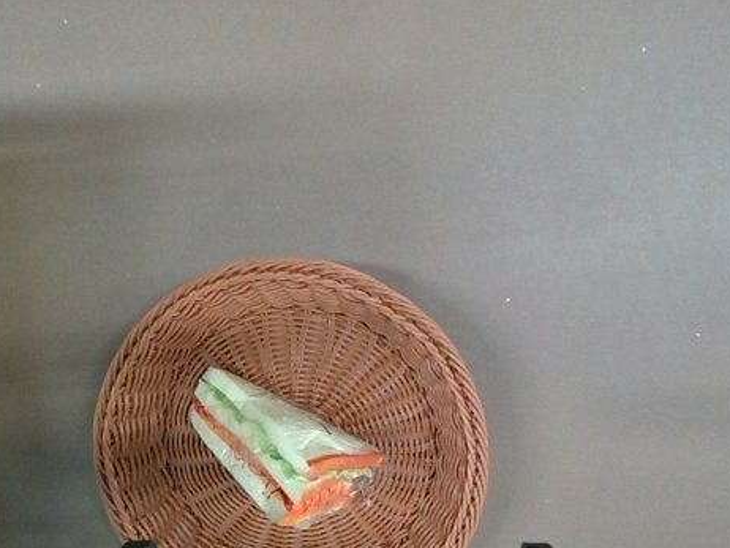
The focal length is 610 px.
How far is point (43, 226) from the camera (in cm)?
48.4
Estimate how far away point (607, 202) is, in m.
0.465
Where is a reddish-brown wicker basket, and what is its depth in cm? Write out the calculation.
Location: (313, 330)
Edge pixels: (95, 450), (487, 450)
Span in pixels = 487 − 95 = 392 px
Physical span ≈ 29.1 cm
Distance from the camera = focal length × physical span / span in pixels = 610 × 29.1 / 392 = 45.3 cm
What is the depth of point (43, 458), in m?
0.515
